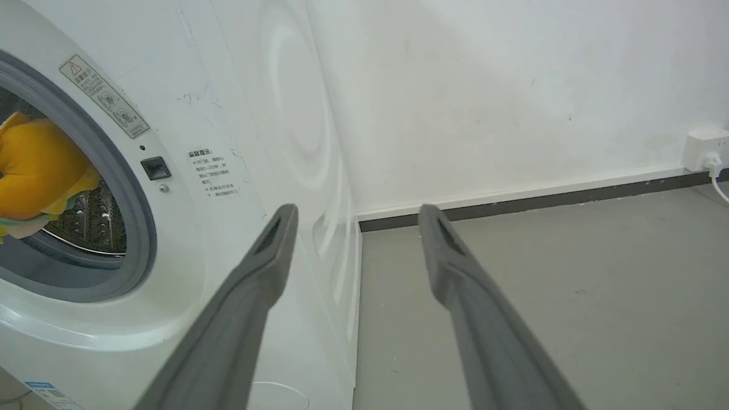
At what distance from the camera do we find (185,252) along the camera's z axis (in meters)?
0.342

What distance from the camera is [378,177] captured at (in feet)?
2.742

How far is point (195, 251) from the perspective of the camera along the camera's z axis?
13.33 inches

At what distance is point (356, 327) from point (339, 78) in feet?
1.816

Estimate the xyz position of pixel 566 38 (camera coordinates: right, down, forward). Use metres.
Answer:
(0.438, -0.363, 0.658)

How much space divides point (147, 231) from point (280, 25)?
31.9 cm

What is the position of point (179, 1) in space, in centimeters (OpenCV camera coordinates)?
(-12.8, -14.1, 19.9)

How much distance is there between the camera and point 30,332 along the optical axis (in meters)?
0.420

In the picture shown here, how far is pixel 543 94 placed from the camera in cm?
71.7

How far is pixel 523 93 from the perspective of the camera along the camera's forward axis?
717mm

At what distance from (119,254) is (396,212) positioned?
642 millimetres

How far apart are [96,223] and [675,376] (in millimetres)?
1094

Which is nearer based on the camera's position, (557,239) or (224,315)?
(224,315)

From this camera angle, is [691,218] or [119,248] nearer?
[119,248]

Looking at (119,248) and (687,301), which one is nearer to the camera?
(119,248)

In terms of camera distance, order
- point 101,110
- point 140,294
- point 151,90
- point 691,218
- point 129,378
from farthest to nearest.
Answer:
point 691,218 → point 129,378 → point 140,294 → point 101,110 → point 151,90

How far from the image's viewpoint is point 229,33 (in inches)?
10.47

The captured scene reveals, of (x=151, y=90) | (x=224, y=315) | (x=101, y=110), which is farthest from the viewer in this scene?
(x=101, y=110)

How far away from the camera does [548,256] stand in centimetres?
72.7

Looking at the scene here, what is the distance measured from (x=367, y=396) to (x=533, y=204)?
654mm

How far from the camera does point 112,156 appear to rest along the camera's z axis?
0.279 metres

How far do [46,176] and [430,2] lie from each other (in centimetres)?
69.4

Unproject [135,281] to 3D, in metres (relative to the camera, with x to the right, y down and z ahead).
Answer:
(-0.288, 0.097, 0.369)
